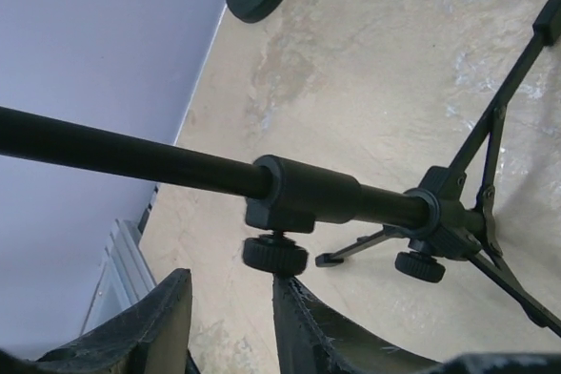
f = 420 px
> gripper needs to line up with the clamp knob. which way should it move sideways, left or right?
right
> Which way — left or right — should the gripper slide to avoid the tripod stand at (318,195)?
left
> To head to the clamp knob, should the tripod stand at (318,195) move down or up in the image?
down
